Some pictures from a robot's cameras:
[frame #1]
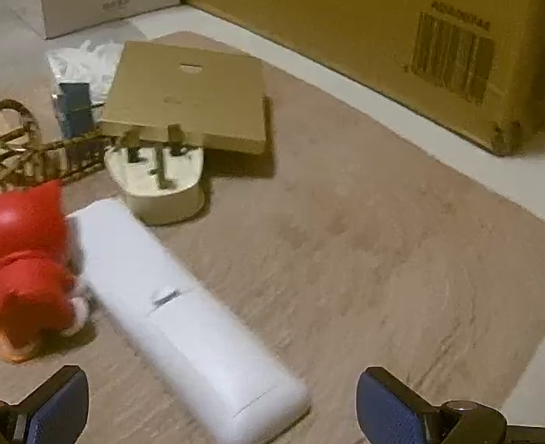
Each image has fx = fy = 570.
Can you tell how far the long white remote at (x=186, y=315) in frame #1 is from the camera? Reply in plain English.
The long white remote at (x=186, y=315) in frame #1 sits about 8.5 inches away.
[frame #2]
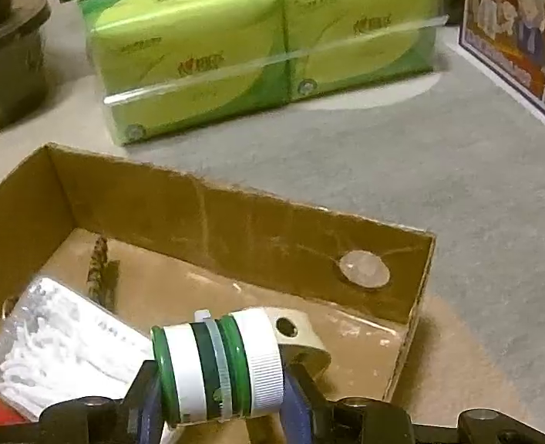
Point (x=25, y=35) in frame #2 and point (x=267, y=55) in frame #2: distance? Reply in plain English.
Estimated: 7.5 inches.
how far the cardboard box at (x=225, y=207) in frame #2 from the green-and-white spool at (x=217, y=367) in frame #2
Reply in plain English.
That's roughly 5.7 inches.
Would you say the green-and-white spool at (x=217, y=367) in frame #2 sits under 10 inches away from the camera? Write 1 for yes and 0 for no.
1
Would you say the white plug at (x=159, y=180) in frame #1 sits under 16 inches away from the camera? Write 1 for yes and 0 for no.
1
